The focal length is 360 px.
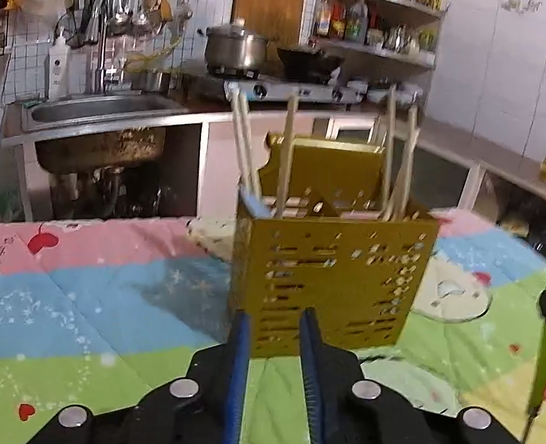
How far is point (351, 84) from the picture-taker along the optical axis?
2070mm

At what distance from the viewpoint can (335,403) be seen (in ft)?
0.251

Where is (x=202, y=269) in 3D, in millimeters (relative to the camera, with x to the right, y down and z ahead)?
(-73, 48, 369)

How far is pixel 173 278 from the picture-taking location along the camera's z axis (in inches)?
13.73

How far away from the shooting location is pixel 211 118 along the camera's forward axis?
1089mm

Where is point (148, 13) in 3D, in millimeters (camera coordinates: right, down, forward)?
(-502, -848, 1242)

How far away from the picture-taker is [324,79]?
1.555 metres

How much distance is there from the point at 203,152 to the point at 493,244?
0.913 meters

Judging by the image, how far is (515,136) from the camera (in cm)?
160.2

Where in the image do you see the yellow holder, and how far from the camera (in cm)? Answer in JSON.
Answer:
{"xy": [326, 292], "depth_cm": 26.8}

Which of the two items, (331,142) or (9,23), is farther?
(9,23)

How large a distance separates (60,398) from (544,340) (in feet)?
1.043

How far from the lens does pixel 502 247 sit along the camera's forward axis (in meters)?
0.488

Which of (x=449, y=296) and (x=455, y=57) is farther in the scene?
(x=455, y=57)

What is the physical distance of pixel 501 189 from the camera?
1367mm

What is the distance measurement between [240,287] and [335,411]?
0.658ft

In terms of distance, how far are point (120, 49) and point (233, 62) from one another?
1.586 ft

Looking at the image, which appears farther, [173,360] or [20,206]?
[20,206]
